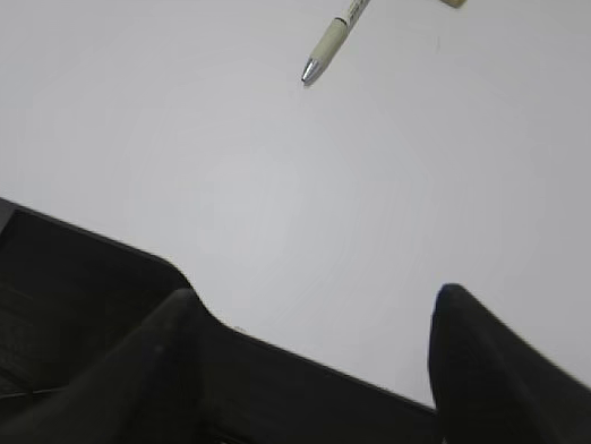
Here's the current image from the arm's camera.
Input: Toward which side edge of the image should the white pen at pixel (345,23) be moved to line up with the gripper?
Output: left
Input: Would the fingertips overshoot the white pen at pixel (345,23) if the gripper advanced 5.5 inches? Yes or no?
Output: no
